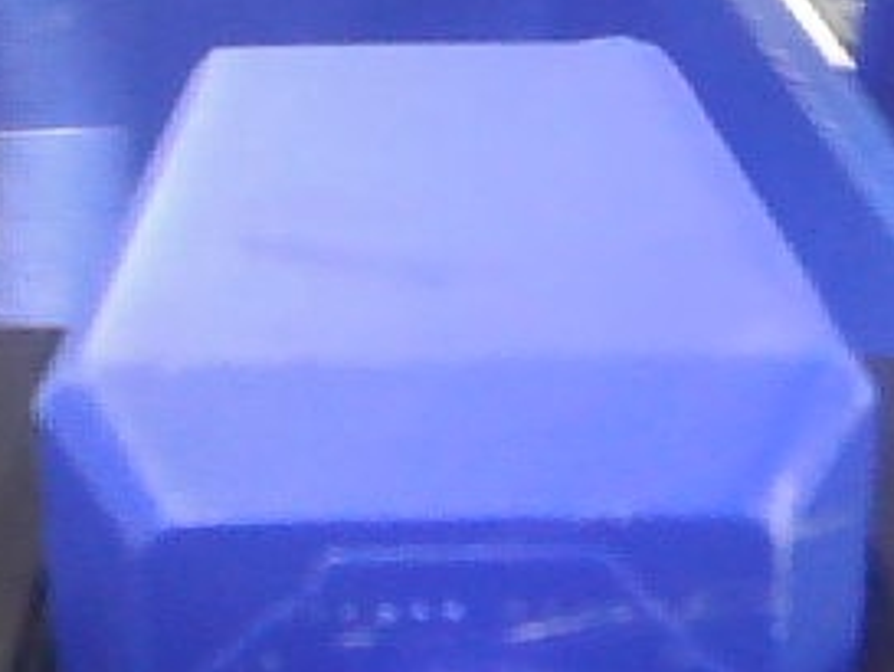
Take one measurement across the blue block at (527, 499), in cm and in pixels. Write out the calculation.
Actual size ≈ 4.2 cm
Endpoints: (44, 499), (869, 499)
Size in pixels = 869 − 44 = 825 px
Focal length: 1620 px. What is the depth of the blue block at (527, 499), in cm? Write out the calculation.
Distance = focal length × actual size / size in pixels = 1620 × 4.2 / 825 = 8.2 cm
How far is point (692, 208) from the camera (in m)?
0.10
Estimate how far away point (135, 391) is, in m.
0.08
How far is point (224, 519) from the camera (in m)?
0.08
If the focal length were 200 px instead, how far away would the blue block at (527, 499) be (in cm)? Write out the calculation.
Distance = focal length × actual size / size in pixels = 200 × 4.2 / 825 = 1.0 cm
